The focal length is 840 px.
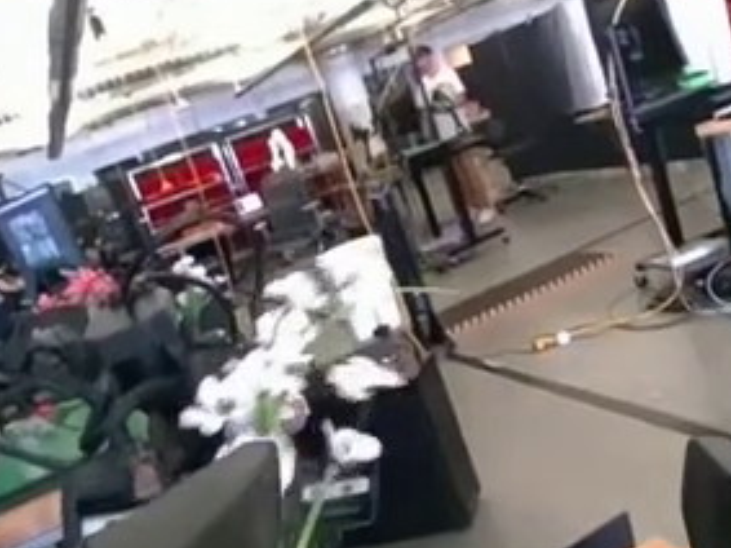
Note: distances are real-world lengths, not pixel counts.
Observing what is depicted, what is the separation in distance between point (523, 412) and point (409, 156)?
253.5 centimetres

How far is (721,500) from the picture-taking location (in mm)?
93

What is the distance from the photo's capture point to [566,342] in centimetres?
412.4

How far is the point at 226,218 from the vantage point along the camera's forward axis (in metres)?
5.51

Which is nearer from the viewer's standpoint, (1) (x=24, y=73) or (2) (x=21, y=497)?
(2) (x=21, y=497)

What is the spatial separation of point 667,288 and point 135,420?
4.13 metres

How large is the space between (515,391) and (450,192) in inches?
90.89

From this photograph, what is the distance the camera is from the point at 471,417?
363.2cm

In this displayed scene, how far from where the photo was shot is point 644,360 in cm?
355.9

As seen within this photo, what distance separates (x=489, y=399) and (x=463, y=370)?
1.655ft

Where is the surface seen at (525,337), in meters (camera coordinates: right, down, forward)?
(0.851, 0.338, 4.434)

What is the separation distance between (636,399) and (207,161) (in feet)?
10.68

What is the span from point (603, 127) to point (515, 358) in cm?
228.9

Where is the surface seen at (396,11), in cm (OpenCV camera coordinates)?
(20.1, -164.1, 543.6)

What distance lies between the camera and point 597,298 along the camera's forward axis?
4.56 meters

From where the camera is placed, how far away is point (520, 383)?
12.475 ft

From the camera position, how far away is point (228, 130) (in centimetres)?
544.2

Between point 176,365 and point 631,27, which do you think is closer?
point 176,365

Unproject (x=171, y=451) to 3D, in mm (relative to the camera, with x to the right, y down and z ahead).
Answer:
(-115, 106, 499)

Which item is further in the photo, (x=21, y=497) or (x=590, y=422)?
(x=590, y=422)

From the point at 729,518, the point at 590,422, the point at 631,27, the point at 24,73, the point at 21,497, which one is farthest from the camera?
the point at 24,73

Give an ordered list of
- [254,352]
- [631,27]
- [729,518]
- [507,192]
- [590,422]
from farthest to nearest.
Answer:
[507,192] > [631,27] > [590,422] > [254,352] > [729,518]

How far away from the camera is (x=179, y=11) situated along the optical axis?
5.30 meters
